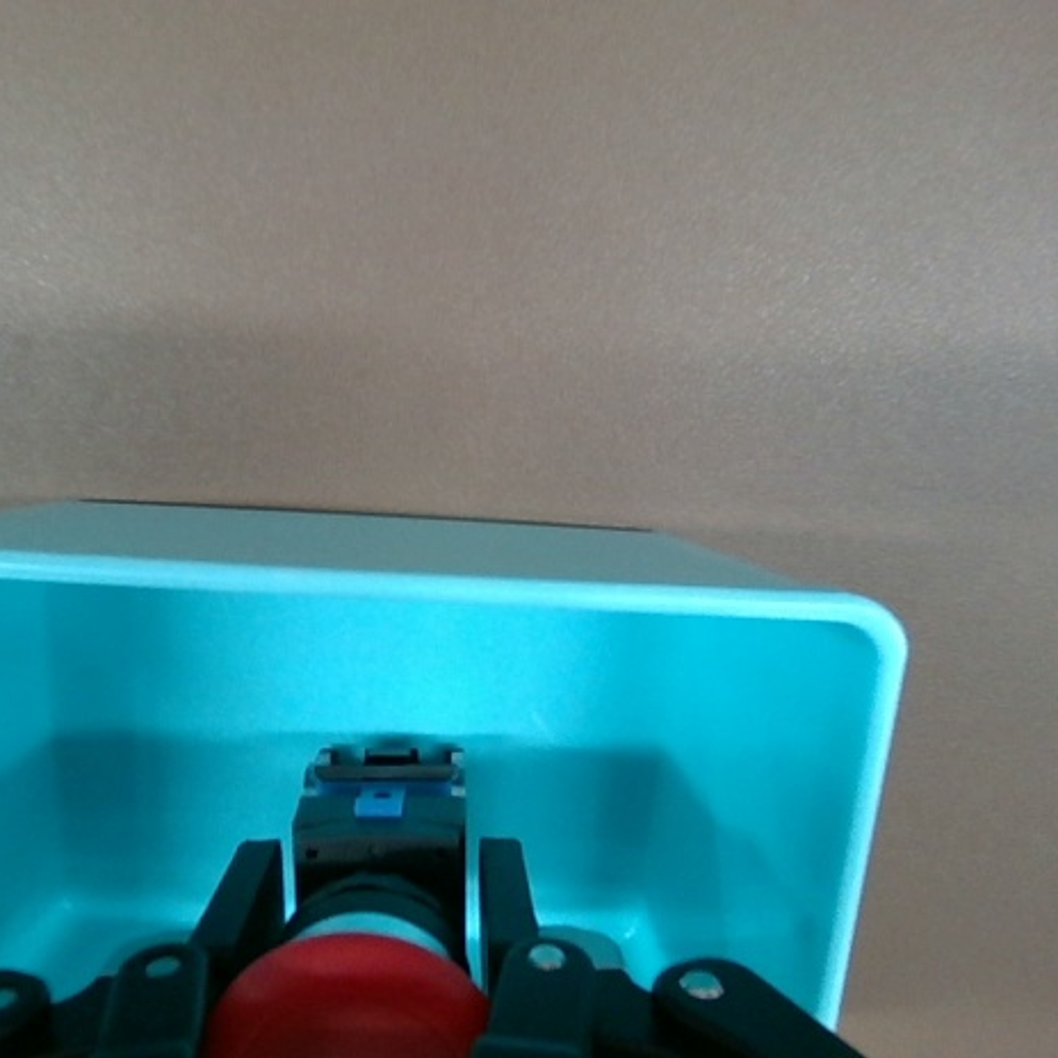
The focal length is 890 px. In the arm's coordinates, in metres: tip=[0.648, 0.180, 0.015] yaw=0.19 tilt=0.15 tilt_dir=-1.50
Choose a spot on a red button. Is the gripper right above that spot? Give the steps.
Red button: pixel (347, 1020)
Spot straight below the gripper: (390, 815)
Offset right in the image ≈ 0.000 m
Offset up in the image ≈ 0.018 m, after correcting for the viewing angle (in raw pixels, the point is below the landing spot)
Image right, in the arm's axes = (cos(yaw), sin(yaw)) = (cos(0.19), sin(0.19)) = (0.982, 0.189)
Image up, in the arm's axes = (-sin(yaw), cos(yaw)) = (-0.189, 0.982)
Move = offset right × image right + offset up × image up = 0.000 × (0.982, 0.189) + 0.018 × (-0.189, 0.982) = (-0.003, 0.018) m
New position = tip + move = (0.648, 0.180) + (-0.003, 0.018) = (0.645, 0.198) m
Distance to move = √((-0.003)² + 0.018²) = 0.018 m
Lined up (within 0.02 m)? 0.018 < 0.02, so yes
